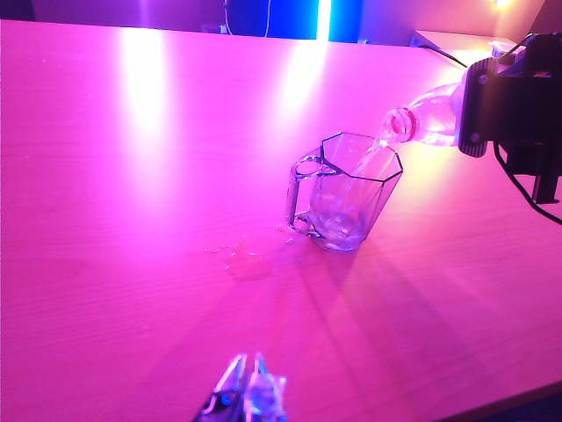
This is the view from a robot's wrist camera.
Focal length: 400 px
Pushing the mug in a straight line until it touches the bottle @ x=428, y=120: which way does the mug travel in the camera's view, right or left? right
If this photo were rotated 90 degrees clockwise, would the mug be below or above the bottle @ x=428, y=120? above
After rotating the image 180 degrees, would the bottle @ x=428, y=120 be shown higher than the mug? no
